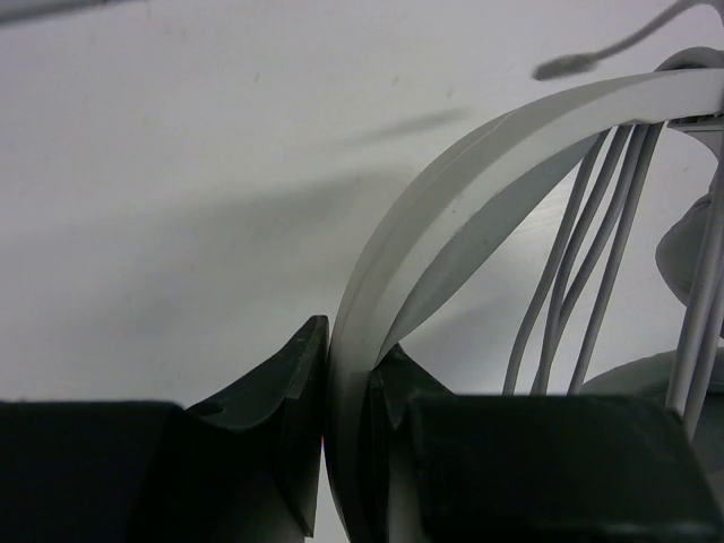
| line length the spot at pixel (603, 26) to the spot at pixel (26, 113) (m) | 0.45 |
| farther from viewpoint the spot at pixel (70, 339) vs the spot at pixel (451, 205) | spot at pixel (70, 339) |
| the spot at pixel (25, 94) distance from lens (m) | 0.33 |
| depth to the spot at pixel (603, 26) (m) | 0.35 |
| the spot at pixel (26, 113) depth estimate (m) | 0.33 |
